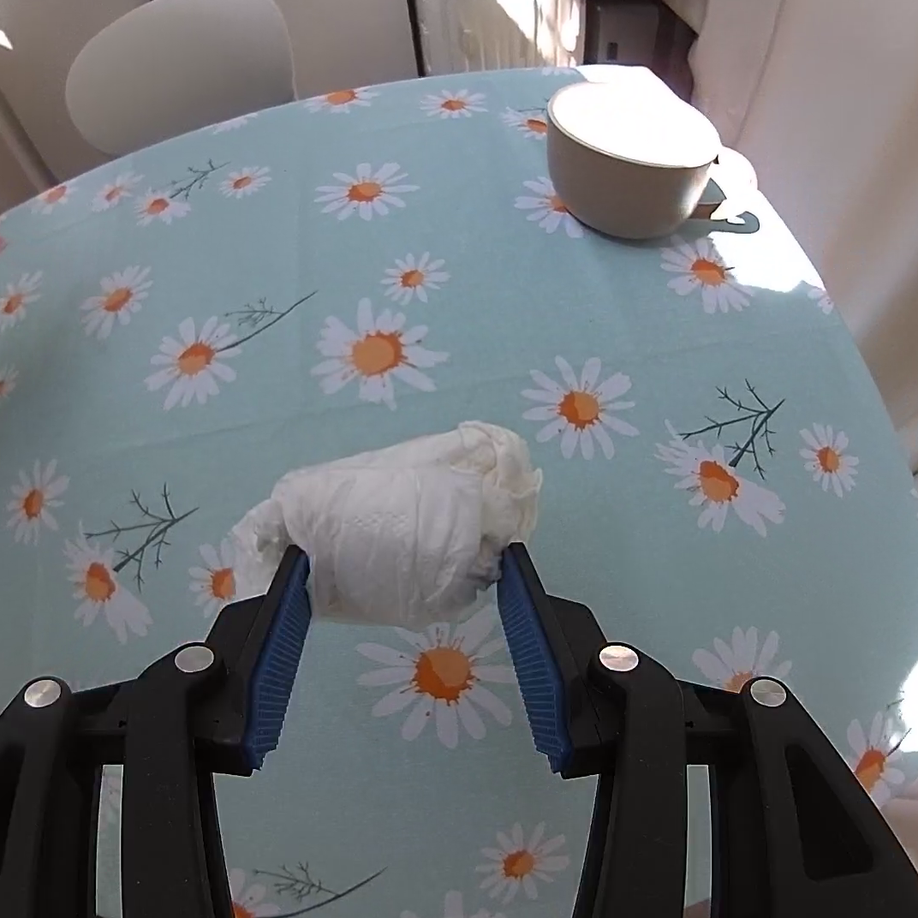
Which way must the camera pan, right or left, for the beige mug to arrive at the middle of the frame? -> right
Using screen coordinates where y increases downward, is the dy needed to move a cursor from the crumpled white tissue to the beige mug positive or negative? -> negative
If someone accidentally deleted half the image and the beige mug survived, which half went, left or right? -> left
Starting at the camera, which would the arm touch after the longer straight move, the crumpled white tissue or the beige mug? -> the beige mug
